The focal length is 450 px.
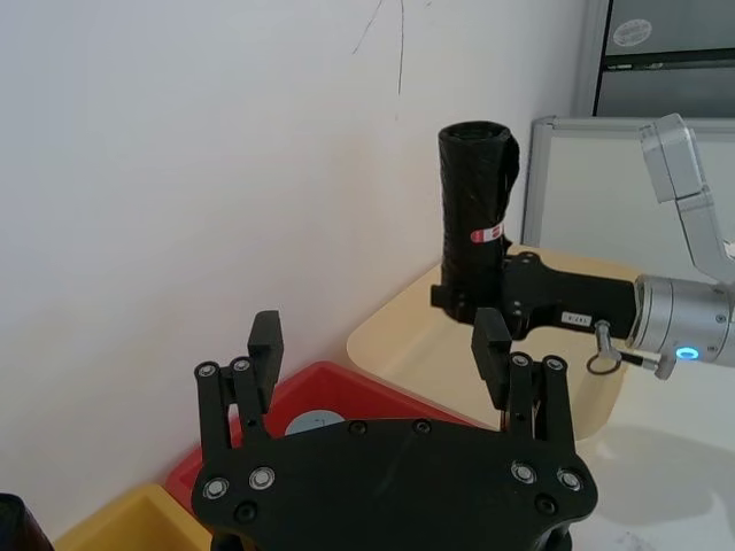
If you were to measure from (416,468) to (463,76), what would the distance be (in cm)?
58.0

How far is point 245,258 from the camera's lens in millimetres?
364

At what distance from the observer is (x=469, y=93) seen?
2.004 ft

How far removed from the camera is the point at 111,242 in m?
0.275

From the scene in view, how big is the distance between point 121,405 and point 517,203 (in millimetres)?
761

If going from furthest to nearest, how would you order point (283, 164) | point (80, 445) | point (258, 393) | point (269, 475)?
point (283, 164), point (80, 445), point (258, 393), point (269, 475)

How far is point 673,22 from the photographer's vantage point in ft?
3.008

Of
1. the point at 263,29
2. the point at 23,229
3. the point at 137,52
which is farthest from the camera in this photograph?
the point at 263,29

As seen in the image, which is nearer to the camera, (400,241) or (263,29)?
(263,29)

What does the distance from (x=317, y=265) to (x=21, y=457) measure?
264 millimetres

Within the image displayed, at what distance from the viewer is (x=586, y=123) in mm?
796

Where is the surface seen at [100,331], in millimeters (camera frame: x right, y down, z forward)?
(-167, 34, 281)

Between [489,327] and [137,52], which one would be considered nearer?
[489,327]

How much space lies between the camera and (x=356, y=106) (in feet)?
1.413

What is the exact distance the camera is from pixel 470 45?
22.89 inches

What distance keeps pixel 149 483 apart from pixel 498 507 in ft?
1.038

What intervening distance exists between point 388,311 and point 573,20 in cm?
78.0

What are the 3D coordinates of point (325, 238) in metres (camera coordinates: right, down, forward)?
(-0.040, -0.038, 0.441)

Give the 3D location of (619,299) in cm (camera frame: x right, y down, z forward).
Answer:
(19.0, 1.6, 33.7)

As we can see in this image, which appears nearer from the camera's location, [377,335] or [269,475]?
[269,475]

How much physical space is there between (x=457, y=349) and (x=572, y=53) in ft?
2.451

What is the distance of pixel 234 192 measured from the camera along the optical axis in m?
0.342

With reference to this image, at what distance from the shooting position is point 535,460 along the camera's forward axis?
0.362 feet
